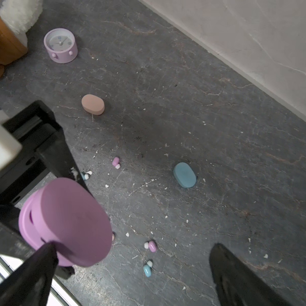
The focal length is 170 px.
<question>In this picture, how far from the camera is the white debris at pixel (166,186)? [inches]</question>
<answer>Around 16.9in.</answer>
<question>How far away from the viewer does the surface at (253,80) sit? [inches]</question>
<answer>22.5in, roughly.</answer>
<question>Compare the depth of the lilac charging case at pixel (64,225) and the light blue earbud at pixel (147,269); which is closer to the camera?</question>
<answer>The lilac charging case is closer.</answer>
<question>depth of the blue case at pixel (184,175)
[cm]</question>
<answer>About 41.9cm.</answer>
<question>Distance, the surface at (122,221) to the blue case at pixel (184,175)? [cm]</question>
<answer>About 17.7cm apart.</answer>
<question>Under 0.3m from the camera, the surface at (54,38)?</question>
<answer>nope</answer>
